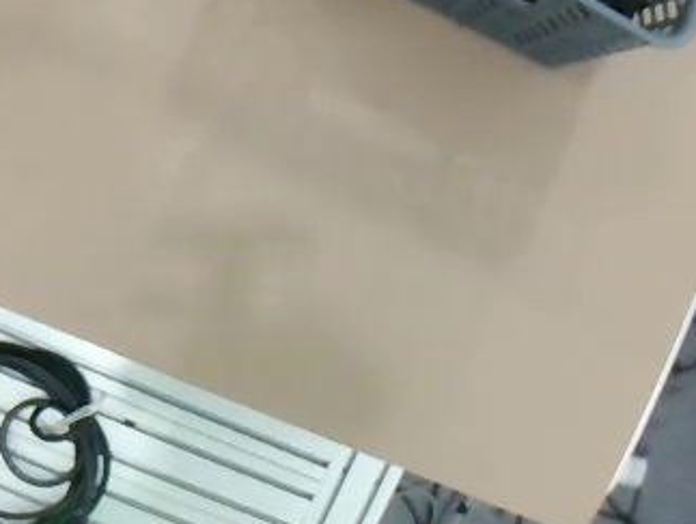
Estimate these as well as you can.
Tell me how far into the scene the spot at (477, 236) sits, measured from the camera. 0.473 m
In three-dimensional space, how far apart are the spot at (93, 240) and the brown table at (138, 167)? 0.049 m
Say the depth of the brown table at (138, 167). 0.435 m
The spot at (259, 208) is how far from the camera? 0.449 m
